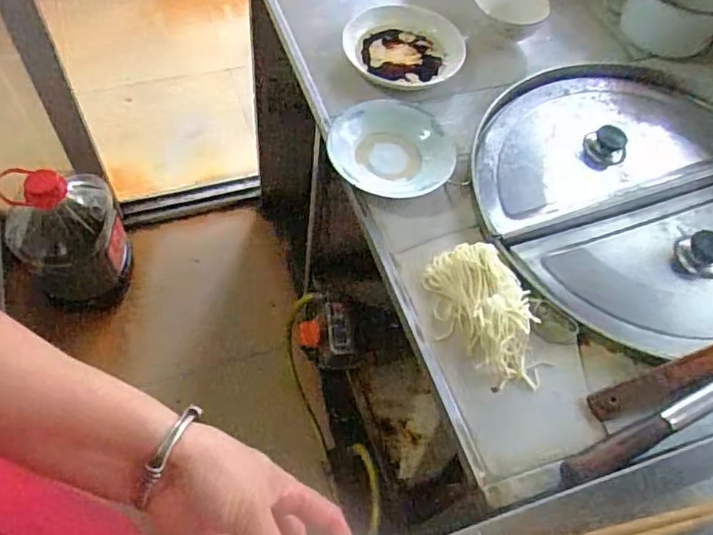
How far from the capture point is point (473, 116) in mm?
818

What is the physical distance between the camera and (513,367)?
0.592 meters

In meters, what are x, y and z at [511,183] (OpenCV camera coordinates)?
(0.195, -0.106, 0.741)

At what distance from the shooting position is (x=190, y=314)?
134.9 centimetres

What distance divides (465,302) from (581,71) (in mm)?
422

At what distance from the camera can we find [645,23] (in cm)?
90.4

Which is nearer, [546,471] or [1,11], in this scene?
[546,471]

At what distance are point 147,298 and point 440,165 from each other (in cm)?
90.8

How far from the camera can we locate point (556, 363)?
614 millimetres

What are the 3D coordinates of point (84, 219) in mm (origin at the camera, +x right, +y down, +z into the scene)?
(-561, -100, 1152)

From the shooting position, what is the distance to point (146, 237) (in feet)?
4.709

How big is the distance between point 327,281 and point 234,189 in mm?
577

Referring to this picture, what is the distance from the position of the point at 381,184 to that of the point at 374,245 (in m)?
0.075

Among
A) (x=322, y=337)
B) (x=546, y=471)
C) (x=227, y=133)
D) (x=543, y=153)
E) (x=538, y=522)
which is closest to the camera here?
(x=538, y=522)

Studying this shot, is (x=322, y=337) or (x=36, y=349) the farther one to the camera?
(x=322, y=337)

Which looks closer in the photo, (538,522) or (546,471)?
(538,522)

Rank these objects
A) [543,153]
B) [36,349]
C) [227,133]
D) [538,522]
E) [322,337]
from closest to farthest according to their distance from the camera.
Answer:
[36,349] → [538,522] → [543,153] → [322,337] → [227,133]

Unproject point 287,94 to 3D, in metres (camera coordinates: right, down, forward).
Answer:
(-0.154, -0.387, 1.277)

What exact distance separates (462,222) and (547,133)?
0.203 m

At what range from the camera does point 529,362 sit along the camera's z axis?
60.7 centimetres

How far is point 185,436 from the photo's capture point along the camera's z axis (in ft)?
1.024

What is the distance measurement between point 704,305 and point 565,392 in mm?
204

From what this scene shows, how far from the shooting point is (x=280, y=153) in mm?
1409
